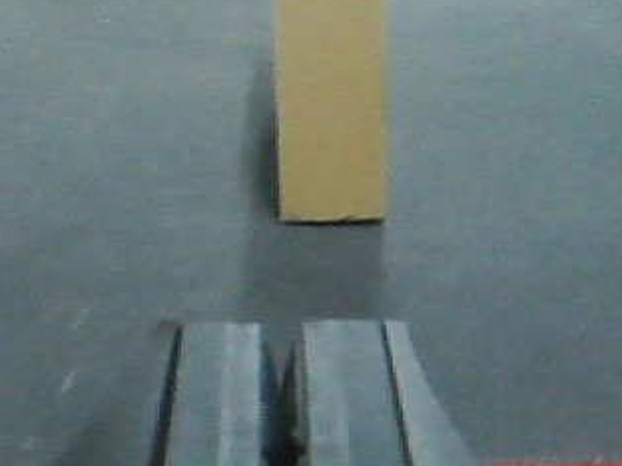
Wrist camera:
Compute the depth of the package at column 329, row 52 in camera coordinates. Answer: roughly 446 millimeters
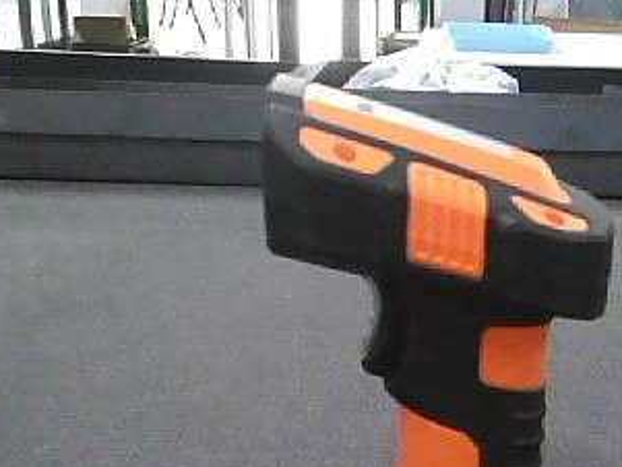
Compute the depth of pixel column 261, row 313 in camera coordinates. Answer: roughly 641 millimeters
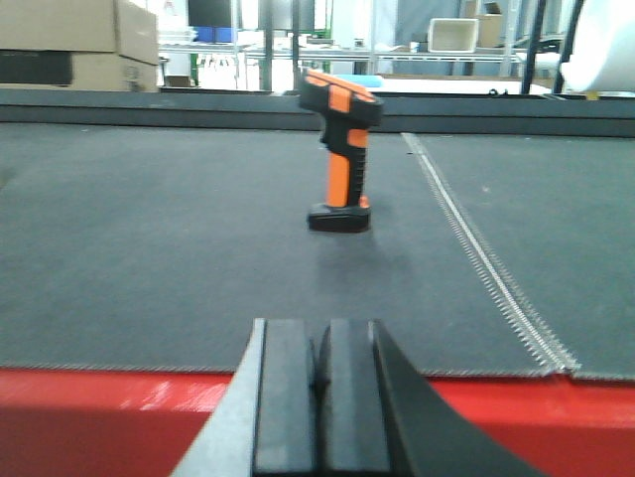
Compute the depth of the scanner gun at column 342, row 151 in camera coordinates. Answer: roughly 560 millimeters
